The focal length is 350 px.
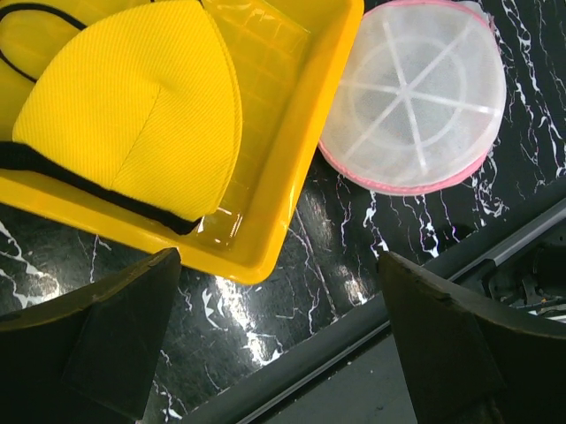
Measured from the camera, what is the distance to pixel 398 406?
34.8cm

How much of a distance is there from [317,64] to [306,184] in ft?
0.336

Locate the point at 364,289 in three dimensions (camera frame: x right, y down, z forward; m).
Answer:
(0.080, 0.073, 0.341)

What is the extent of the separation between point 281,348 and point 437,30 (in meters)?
0.293

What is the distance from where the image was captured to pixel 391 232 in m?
0.356

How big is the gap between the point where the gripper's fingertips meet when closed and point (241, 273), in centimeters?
8.6

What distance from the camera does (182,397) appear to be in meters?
0.271

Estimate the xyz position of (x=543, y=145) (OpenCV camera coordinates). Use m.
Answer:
(0.349, -0.094, 0.459)

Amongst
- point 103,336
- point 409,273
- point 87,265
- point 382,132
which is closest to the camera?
point 103,336

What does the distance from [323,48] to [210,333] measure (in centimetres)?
25.2

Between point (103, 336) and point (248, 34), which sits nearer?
point (103, 336)

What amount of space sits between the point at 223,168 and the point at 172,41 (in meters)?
0.089

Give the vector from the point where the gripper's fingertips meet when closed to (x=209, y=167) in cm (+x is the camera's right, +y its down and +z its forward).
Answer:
(-4.9, -5.2, 8.7)

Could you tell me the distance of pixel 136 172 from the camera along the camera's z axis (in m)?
0.224

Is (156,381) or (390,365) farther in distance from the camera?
(390,365)

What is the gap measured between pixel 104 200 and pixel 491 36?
1.013 feet

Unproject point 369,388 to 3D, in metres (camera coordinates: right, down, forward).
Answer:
(0.083, 0.170, 0.336)

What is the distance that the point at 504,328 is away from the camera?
0.068m

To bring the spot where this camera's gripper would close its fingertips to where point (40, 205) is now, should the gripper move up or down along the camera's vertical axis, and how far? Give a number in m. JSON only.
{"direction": "up", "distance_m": 0.025}

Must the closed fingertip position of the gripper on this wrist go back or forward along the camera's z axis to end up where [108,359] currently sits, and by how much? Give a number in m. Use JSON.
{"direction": "back", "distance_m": 0.059}

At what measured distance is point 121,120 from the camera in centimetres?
22.0

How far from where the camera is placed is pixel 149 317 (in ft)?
0.384

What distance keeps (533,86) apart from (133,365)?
0.559m

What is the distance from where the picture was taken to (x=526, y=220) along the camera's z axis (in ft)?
1.471

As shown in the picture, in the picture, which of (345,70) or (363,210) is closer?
(345,70)

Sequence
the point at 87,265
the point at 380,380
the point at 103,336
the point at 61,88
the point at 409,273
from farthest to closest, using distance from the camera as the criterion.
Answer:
1. the point at 380,380
2. the point at 87,265
3. the point at 61,88
4. the point at 409,273
5. the point at 103,336

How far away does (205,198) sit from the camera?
0.769 feet
